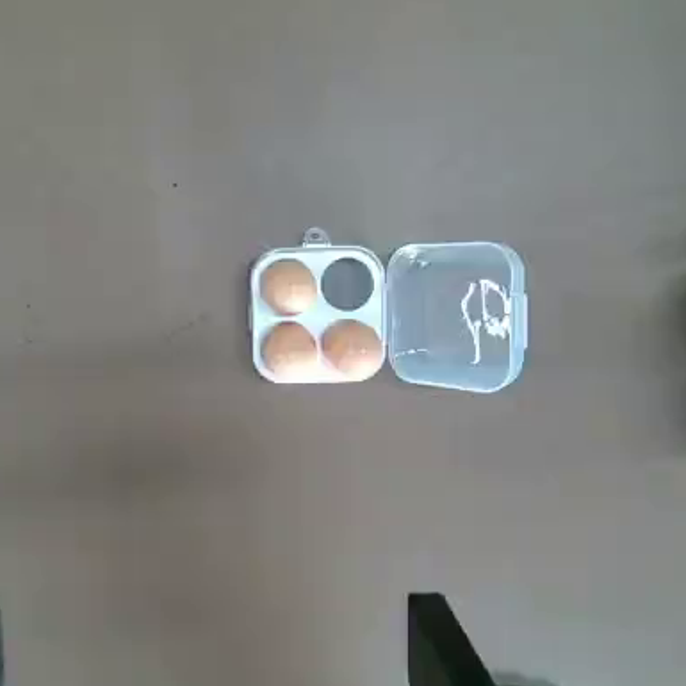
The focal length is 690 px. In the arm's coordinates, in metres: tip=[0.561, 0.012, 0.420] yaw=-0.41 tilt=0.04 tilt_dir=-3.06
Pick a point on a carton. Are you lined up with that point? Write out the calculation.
Carton: pixel (383, 316)
Where the gripper would land: (255, 362)
Gap right in the picture ~ 0.099 m
Gap up in the picture ~ 0.035 m
Picture right, in the arm's axes = (cos(yaw), sin(yaw)) = (cos(-0.41), sin(-0.41)) = (0.917, -0.399)
Picture up, in the arm's axes = (-sin(yaw), cos(yaw)) = (0.399, 0.917)
Move = gap right * picture right + gap up * picture up = 0.099 * (0.917, -0.399) + 0.035 * (0.399, 0.917) = (0.105, -0.007) m
Target = tip + move = (0.561, 0.012) + (0.105, -0.007) = (0.666, 0.005) m
Distance to move = sqrt(0.105**2 + (-0.007)**2) = 0.105 m
Lined up (within 0.02 m)? 0.105 >= 0.02, so no
